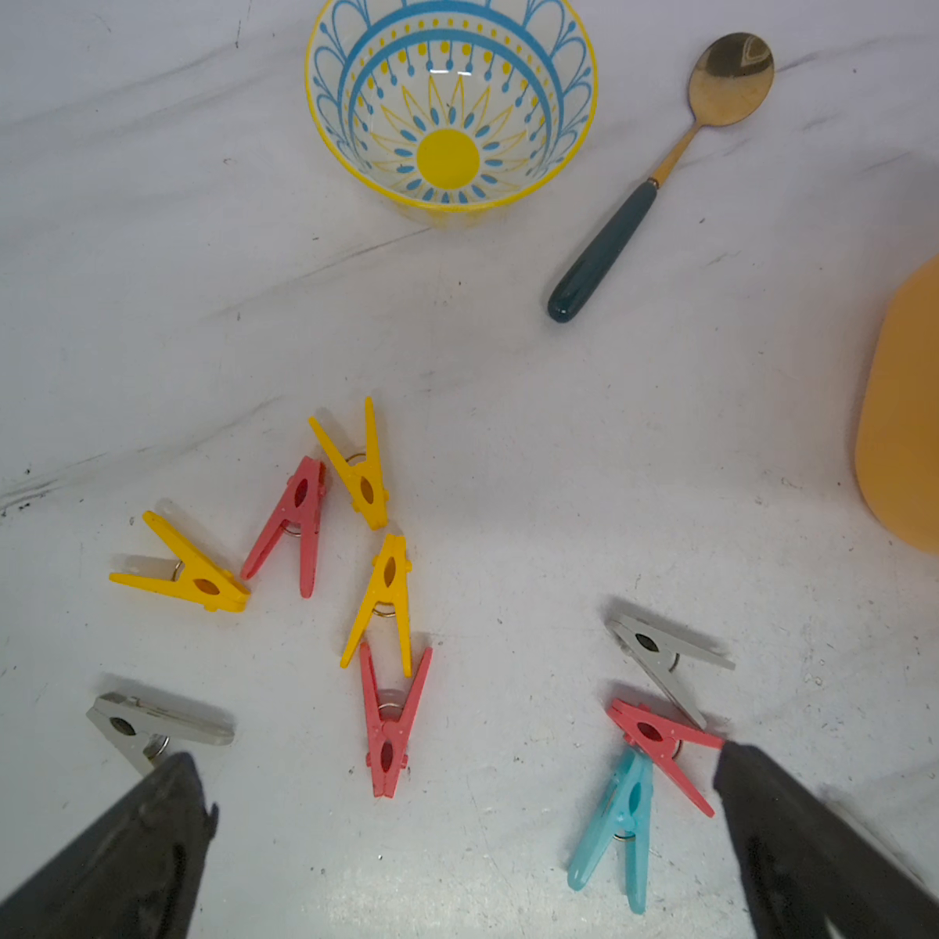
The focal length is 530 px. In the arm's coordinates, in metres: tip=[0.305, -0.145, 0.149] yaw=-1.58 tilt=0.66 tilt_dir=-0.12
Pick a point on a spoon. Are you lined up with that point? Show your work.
Spoon: pixel (631, 236)
Going straight down, the gripper lands at: (415, 661)
Error right in the image ~ 0.107 m
Error up in the image ~ 0.191 m
Image right, in the arm's axes = (cos(yaw), sin(yaw)) = (cos(-1.58), sin(-1.58)) = (-0.009, -1.000)
Image up, in the arm's axes = (-sin(yaw), cos(yaw)) = (1.000, -0.009)
Move = error right * image right + error up * image up = 0.107 * (-0.009, -1.000) + 0.191 * (1.000, -0.009) = (0.190, -0.109) m
New position = tip + move = (0.305, -0.145) + (0.190, -0.109) = (0.495, -0.254) m
Distance to move = sqrt(0.190**2 + (-0.109)**2) = 0.219 m
Lined up (within 0.02 m)? 0.219 >= 0.02, so no
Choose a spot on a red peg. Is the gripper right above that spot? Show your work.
Red peg: pixel (391, 724)
Going straight down, the gripper lands at: (415, 661)
Error right in the image ~ -0.010 m
Error up in the image ~ -0.022 m
Image right, in the arm's axes = (cos(yaw), sin(yaw)) = (cos(-1.58), sin(-1.58)) = (-0.009, -1.000)
Image up, in the arm's axes = (-sin(yaw), cos(yaw)) = (1.000, -0.009)
Move = error right * image right + error up * image up = -0.010 * (-0.009, -1.000) + (-0.022) * (1.000, -0.009) = (-0.022, 0.010) m
New position = tip + move = (0.305, -0.145) + (-0.022, 0.010) = (0.283, -0.135) m
Distance to move = sqrt((-0.022)**2 + 0.010**2) = 0.024 m
Lined up (within 0.02 m)? 0.024 >= 0.02, so no
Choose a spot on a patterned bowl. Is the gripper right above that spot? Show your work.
Patterned bowl: pixel (447, 106)
Going straight down, the gripper lands at: (415, 661)
Error right in the image ~ 0.013 m
Error up in the image ~ 0.246 m
Image right, in the arm's axes = (cos(yaw), sin(yaw)) = (cos(-1.58), sin(-1.58)) = (-0.009, -1.000)
Image up, in the arm's axes = (-sin(yaw), cos(yaw)) = (1.000, -0.009)
Move = error right * image right + error up * image up = 0.013 * (-0.009, -1.000) + 0.246 * (1.000, -0.009) = (0.246, -0.015) m
New position = tip + move = (0.305, -0.145) + (0.246, -0.015) = (0.551, -0.160) m
Distance to move = sqrt(0.246**2 + (-0.015)**2) = 0.246 m
Lined up (within 0.02 m)? 0.246 >= 0.02, so no
